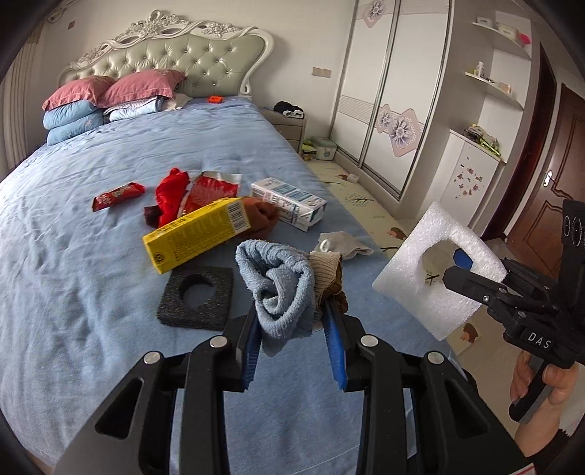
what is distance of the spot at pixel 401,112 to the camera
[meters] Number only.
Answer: 1.264
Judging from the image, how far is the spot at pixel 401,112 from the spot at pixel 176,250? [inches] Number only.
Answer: 65.7
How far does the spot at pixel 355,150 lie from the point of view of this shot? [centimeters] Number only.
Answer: 183.4
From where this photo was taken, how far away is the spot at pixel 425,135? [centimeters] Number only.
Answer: 108.6
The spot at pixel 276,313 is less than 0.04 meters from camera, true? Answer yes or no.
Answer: no
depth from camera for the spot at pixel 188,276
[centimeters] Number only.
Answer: 21.0
